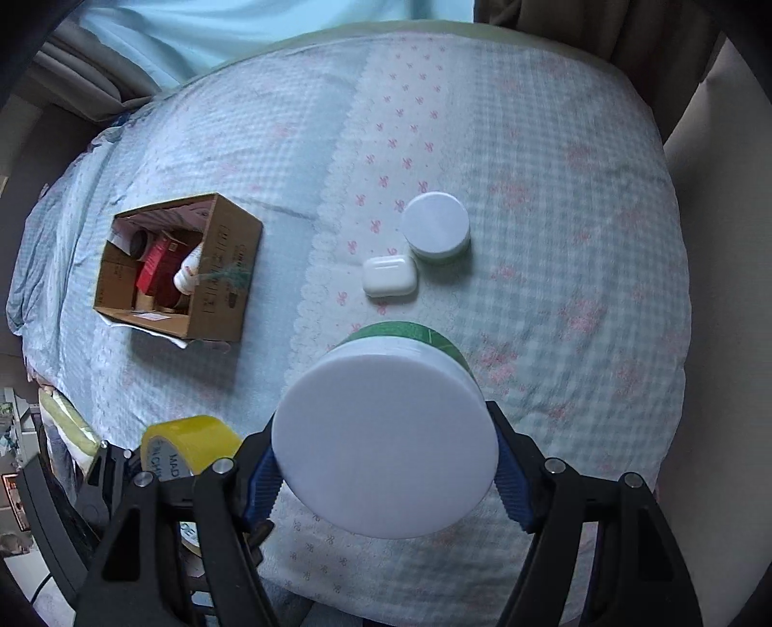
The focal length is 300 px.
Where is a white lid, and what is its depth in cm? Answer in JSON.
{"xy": [386, 449], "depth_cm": 6.8}
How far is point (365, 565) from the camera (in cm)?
29.1
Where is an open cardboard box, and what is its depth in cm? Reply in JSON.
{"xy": [222, 269], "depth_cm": 30.3}
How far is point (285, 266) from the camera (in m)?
0.353
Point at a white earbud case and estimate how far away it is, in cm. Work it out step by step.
Location: (389, 275)
Edge pixels: (361, 281), (417, 272)
Apparent size = sqrt((417 - 361)**2 + (281 - 272)**2) = 57 px
Real size ~ 6.0 cm
Distance = focal length * real size / apparent size = 300 * 6.0 / 57 = 31.6 cm
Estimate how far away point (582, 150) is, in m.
0.274
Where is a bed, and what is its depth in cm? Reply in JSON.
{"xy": [555, 193], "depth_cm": 28.3}
